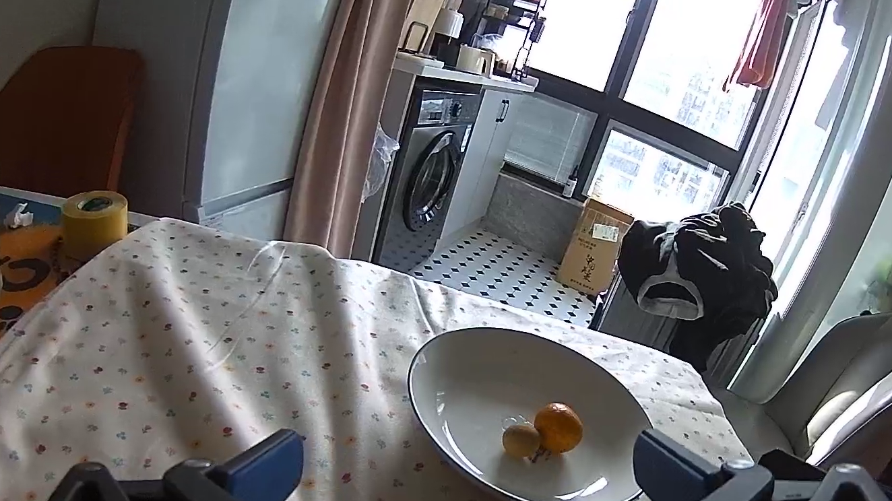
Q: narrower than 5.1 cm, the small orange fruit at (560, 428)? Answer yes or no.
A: yes
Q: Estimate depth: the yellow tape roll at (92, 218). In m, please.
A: 0.390 m
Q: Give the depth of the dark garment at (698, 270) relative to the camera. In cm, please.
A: 116.6 cm
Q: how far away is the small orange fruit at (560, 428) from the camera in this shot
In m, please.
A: 0.364 m
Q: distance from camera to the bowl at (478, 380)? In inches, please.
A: 16.8 in
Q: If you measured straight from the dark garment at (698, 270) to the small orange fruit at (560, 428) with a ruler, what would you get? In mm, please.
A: 970 mm
